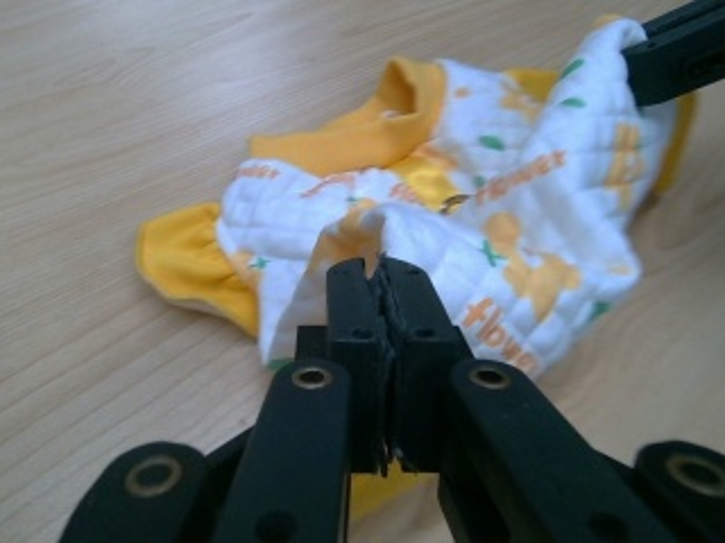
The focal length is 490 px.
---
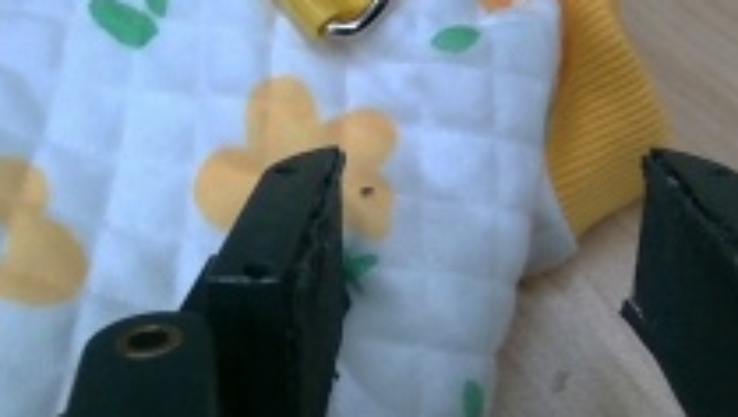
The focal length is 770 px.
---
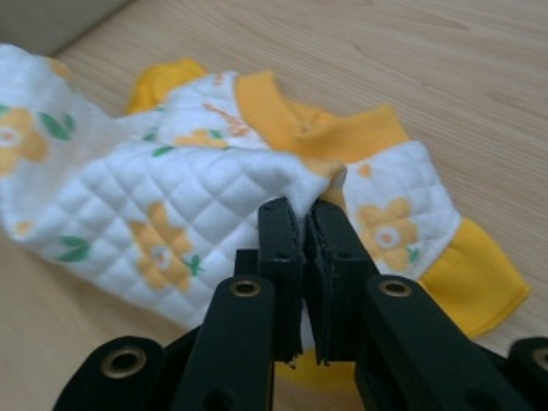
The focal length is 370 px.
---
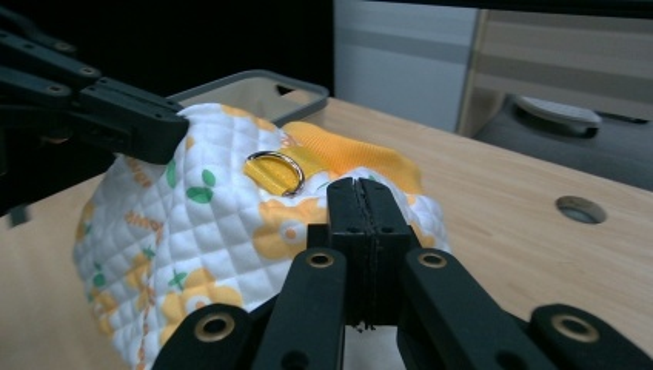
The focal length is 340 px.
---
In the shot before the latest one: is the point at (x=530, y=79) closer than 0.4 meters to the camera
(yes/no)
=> yes
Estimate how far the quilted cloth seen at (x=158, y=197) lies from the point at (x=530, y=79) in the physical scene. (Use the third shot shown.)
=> 0.224 meters
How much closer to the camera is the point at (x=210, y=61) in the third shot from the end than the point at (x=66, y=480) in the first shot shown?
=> 0.036 meters
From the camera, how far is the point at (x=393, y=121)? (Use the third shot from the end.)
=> 0.112 meters
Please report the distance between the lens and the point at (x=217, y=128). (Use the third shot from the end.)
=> 0.112 meters
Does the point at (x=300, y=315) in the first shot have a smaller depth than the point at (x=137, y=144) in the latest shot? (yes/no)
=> no
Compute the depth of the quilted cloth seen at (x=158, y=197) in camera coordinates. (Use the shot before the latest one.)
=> 0.121 meters
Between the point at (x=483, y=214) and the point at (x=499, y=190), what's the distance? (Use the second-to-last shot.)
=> 0.017 meters
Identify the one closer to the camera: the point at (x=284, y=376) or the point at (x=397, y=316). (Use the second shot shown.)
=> the point at (x=284, y=376)
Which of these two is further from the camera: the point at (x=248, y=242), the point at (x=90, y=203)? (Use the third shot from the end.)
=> the point at (x=90, y=203)
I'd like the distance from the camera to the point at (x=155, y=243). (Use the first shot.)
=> 0.192 meters
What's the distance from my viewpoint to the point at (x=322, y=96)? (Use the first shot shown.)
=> 0.277 meters
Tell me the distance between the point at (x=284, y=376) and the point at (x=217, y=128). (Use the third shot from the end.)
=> 0.052 meters
